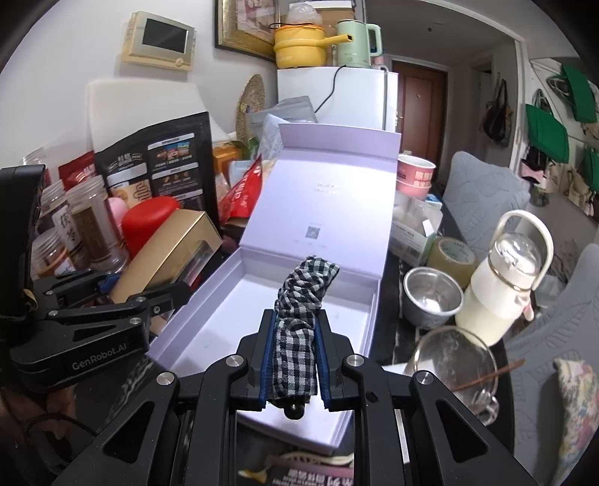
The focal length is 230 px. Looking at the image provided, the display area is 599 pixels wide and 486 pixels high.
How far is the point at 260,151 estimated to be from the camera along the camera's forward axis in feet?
1.787

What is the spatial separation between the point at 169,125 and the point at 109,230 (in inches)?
8.09

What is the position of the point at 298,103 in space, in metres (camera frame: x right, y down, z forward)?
(0.008, -0.364, 0.468)

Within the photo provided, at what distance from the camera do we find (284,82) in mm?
777

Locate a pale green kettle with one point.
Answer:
[354,43]

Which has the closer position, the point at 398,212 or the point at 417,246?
the point at 417,246

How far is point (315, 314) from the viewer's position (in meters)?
0.113

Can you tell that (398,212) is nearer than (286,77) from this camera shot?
Yes

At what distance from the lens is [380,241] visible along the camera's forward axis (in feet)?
1.017

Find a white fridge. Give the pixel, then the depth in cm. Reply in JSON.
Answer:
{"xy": [359, 97], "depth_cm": 73.5}

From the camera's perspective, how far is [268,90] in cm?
87.6

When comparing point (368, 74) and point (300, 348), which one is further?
point (368, 74)

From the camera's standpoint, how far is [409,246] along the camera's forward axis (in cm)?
38.9

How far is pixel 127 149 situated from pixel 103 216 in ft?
0.550

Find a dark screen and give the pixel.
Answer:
(159,39)

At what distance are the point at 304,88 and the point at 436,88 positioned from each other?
3.198m

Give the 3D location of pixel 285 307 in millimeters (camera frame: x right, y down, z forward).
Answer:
(-5, 26, 114)

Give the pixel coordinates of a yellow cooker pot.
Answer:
[299, 45]

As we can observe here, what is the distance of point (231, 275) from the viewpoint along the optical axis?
1.140 feet

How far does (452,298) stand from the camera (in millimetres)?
282

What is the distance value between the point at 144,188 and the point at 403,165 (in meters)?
0.476

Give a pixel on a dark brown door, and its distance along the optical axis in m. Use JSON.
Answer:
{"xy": [419, 100], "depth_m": 2.561}
